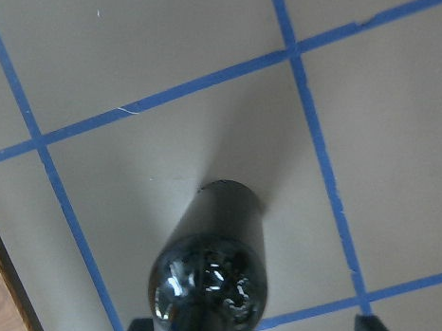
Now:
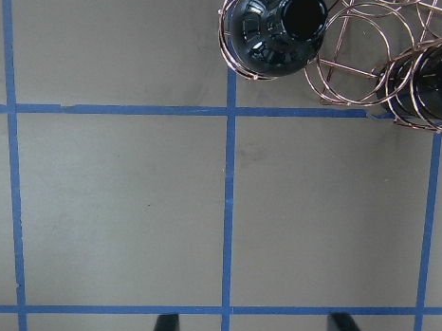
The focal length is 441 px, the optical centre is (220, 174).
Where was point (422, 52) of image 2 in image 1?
out of view
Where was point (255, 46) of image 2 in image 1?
out of view
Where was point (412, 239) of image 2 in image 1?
out of view
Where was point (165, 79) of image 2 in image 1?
out of view
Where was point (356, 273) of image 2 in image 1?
out of view
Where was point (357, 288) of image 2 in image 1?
out of view
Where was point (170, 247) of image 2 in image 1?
out of view
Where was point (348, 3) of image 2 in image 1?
out of view
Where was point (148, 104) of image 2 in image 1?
out of view
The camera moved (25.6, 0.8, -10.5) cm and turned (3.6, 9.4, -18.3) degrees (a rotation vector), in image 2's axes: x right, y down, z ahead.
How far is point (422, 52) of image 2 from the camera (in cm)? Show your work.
Match in image 1: out of view, so can't triangulate
Estimated depth: about 38.2 cm
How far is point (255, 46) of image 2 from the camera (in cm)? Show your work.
Match in image 1: out of view, so can't triangulate
Estimated depth: about 32.1 cm
